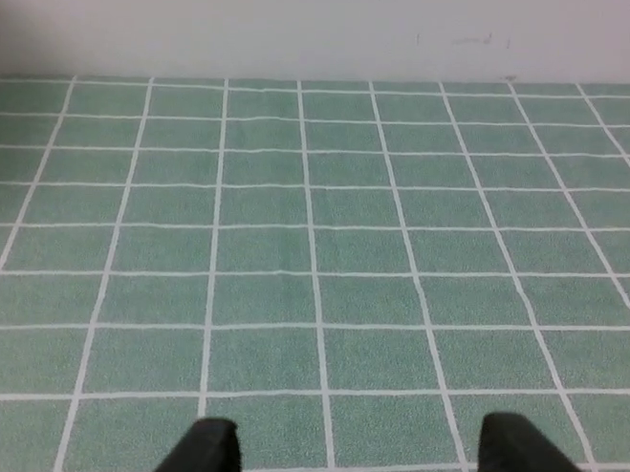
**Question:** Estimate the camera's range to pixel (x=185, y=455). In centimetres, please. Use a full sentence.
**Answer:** The distance between the lens and pixel (x=185, y=455) is 10.3 cm.

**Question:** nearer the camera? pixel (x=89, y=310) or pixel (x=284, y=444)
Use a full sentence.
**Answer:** Comparing how far pixel (x=89, y=310) and pixel (x=284, y=444) are from the camera, the nearer is pixel (x=284, y=444).

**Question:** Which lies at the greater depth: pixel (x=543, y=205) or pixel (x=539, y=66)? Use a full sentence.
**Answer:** Of pixel (x=543, y=205) and pixel (x=539, y=66), the one with the larger depth is pixel (x=539, y=66).

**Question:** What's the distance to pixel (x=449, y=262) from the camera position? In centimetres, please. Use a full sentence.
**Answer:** In this image, the depth of pixel (x=449, y=262) is roughly 41.6 cm.

